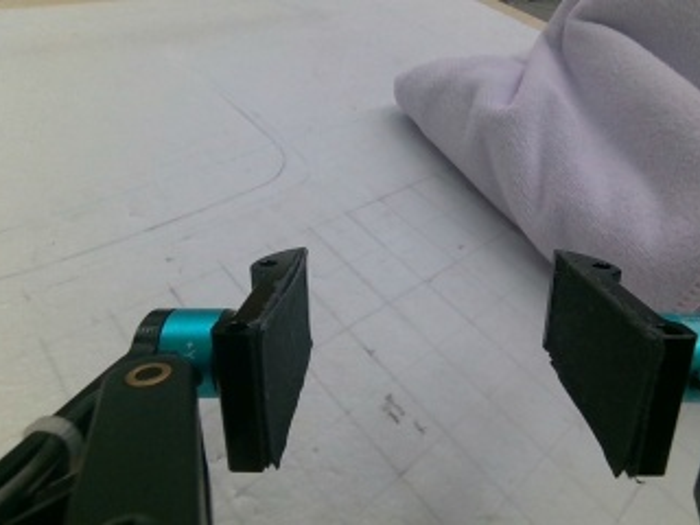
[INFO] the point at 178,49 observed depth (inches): 11.9
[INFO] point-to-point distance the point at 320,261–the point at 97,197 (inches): 3.7
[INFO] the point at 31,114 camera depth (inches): 9.1
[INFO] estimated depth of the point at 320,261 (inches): 7.3
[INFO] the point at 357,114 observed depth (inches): 10.7
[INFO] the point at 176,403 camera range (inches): 2.5
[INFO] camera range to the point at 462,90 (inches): 8.9
